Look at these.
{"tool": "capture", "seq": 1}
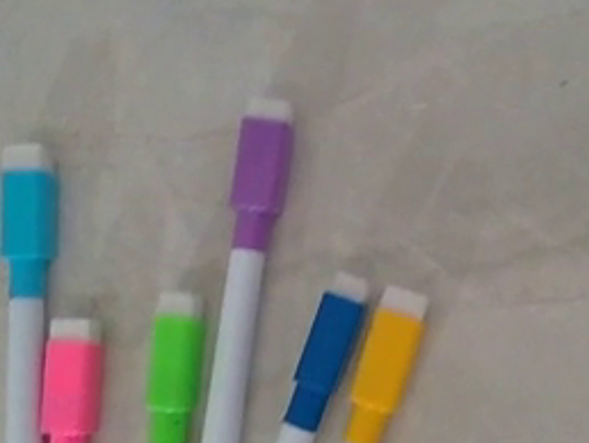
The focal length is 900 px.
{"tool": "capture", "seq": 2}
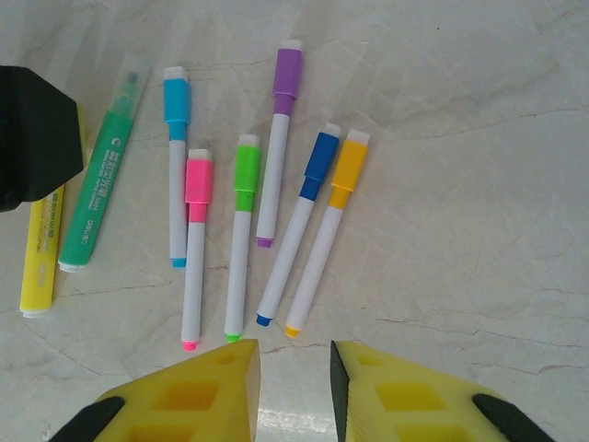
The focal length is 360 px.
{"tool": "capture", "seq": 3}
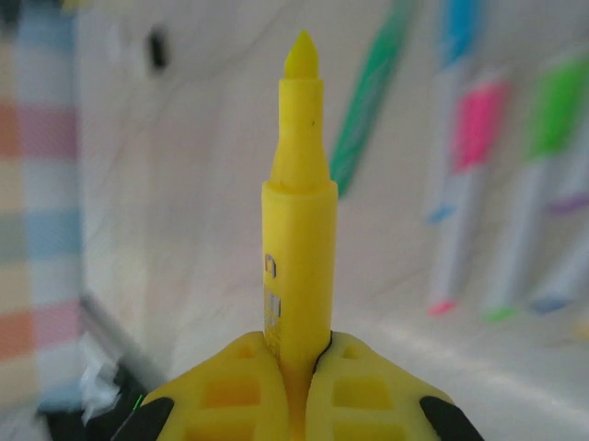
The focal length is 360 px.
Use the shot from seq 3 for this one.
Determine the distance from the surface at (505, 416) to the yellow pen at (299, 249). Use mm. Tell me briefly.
Looks like 169 mm.
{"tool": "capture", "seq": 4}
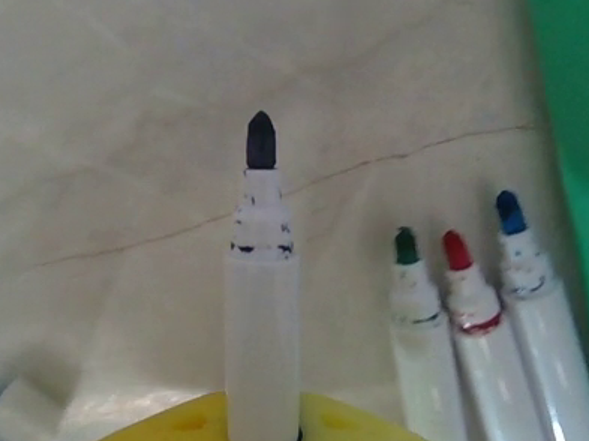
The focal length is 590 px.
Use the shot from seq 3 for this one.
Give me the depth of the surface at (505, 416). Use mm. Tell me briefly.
It's 171 mm away.
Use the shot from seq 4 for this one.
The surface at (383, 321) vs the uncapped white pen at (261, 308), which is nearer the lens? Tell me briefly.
That's the uncapped white pen at (261, 308).
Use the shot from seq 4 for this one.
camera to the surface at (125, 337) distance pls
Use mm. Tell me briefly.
Maybe 98 mm.
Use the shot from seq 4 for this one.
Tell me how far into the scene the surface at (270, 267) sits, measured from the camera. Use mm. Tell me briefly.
It's about 65 mm away.
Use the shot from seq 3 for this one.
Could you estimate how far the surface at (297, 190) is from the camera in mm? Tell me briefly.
I'd estimate 66 mm.
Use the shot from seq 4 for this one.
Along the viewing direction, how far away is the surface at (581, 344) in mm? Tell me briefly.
Approximately 101 mm.
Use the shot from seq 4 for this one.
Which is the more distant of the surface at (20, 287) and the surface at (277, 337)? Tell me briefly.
That's the surface at (20, 287).
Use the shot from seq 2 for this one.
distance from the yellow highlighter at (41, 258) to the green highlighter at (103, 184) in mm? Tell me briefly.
Approximately 58 mm.
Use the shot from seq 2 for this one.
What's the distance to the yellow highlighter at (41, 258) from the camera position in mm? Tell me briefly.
I'd estimate 215 mm.
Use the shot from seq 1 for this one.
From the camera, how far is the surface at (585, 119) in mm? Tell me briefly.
I'd say 234 mm.
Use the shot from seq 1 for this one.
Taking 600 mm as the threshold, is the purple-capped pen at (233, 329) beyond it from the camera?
No.
